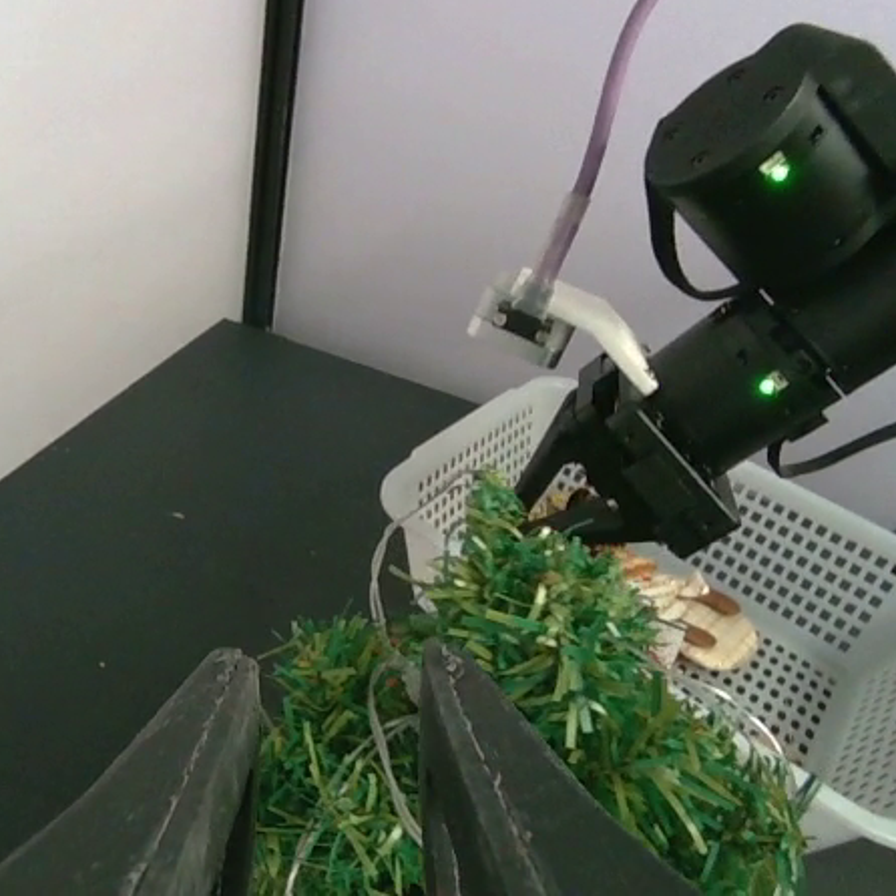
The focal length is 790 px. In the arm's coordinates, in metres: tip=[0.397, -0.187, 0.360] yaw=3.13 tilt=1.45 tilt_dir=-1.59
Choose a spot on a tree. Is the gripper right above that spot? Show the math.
Tree: pixel (579, 676)
Spot straight below the gripper: below the picture
Offset right in the picture ≈ 0.065 m
Offset up in the picture ≈ 0.068 m
Picture right, in the arm's axes = (cos(yaw), sin(yaw)) = (cos(3.13), sin(3.13)) = (-1.000, 0.012)
Picture up, in the arm's axes = (-sin(yaw), cos(yaw)) = (-0.012, -1.000)
Move = offset right * picture right + offset up * picture up = 0.065 * (-1.000, 0.012) + 0.068 * (-0.012, -1.000) = (-0.066, -0.067) m
Goal = tip + move = (0.397, -0.187) + (-0.066, -0.067) = (0.331, -0.254) m
Length of the move = sqrt((-0.066)^2 + (-0.067)^2) = 0.094 m
Lined up (within 0.02 m)? 0.094 >= 0.02, so no
